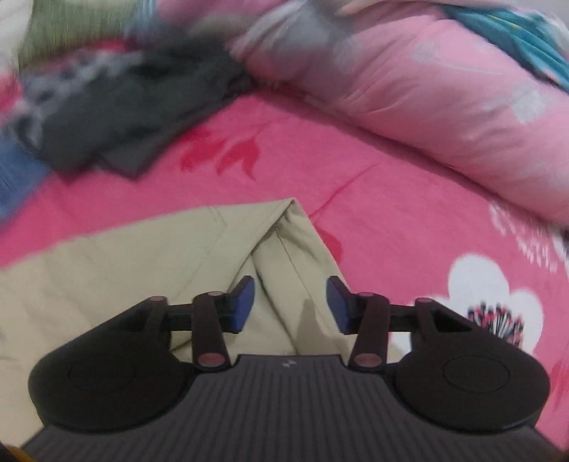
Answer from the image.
(1) Of the two, the bed cover at x=390, y=213 and the spot at x=362, y=154, which one is farther back?
Solution: spot at x=362, y=154
(2) Kindly provide the distance between the bed cover at x=390, y=213 and the spot at x=484, y=62. In inches, please.
Solution: 9.8
(3) Can you tell how much farther the camera is from the spot at x=216, y=76 than from the spot at x=484, y=62? In inches, please.
Solution: 4.8
(4) Which sits closer to the camera, the spot at x=339, y=95 or the spot at x=154, y=414, in this frame?
Solution: spot at x=154, y=414
